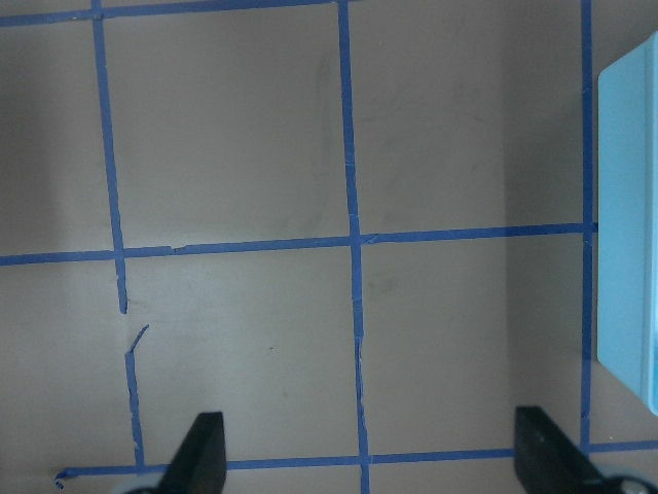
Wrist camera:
How much distance separates the camera from the spot at column 258, row 243? Answer: 494 mm
Depth to the spot at column 402, row 424, please. Answer: 514 mm
Please report the distance between the lens and the spot at column 439, row 137. Answer: 479 mm
I need the actual distance from the spot at column 294, row 46 to the spot at column 513, row 45, not the on-screen one. Answer: 216 mm
Camera distance of the spot at column 513, row 45? Answer: 468 mm
Can you tell how far the spot at column 490, row 406 is from the camera? Answer: 511 mm
In this photo, does the spot at column 294, row 46 lie less than 710 mm from the point the shot was taken from? Answer: yes
